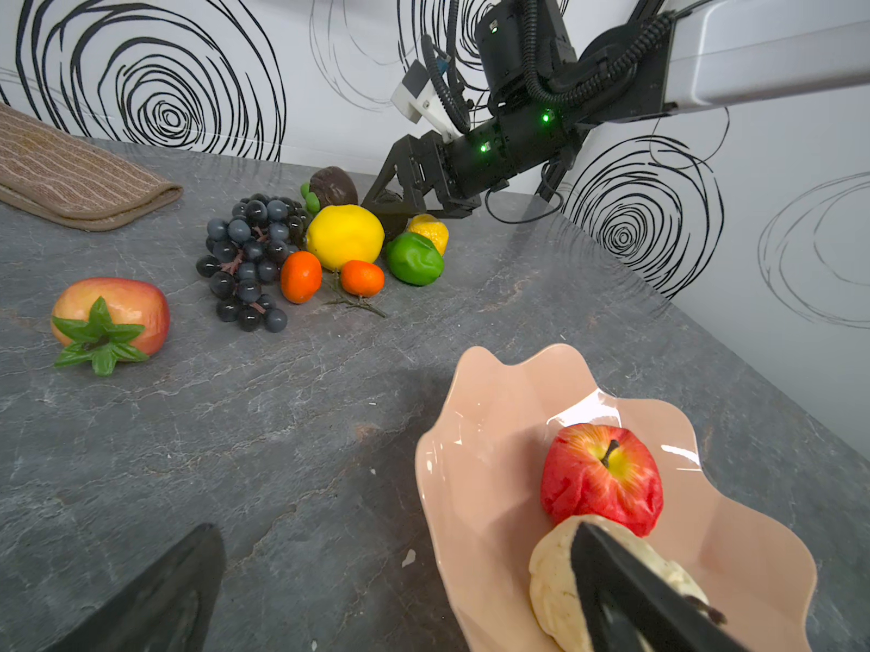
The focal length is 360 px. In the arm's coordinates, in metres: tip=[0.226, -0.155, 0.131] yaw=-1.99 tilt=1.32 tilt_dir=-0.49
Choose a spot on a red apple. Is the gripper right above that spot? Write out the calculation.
Red apple: pixel (600, 478)
Spot straight below the gripper: (315, 651)
Offset right in the image ≈ 0.150 m
Offset up in the image ≈ 0.072 m
Image right, in the arm's axes = (cos(yaw), sin(yaw)) = (cos(-1.99), sin(-1.99)) = (-0.407, -0.913)
Image up, in the arm's axes = (-sin(yaw), cos(yaw)) = (0.913, -0.407)
Move = offset right × image right + offset up × image up = 0.150 × (-0.407, -0.913) + 0.072 × (0.913, -0.407) = (0.005, -0.166) m
Target = tip + move = (0.226, -0.155) + (0.005, -0.166) = (0.231, -0.321) m
Length of the move = √(0.005² + (-0.166)²) = 0.166 m
Lined up (within 0.02 m)? 0.166 ≥ 0.02, so no
